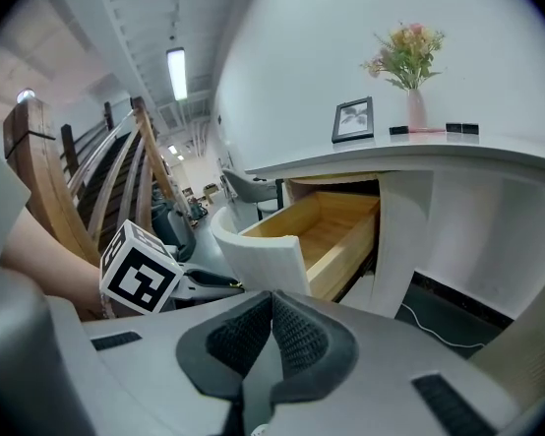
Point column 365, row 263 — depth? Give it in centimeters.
Approximately 26.9 cm
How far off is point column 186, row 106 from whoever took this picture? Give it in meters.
Approximately 2.624 m
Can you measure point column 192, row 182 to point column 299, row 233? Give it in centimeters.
Approximately 464.3 cm
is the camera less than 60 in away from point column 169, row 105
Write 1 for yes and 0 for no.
0
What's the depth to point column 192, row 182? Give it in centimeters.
Approximately 416.9 cm
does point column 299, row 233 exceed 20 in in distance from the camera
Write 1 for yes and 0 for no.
0
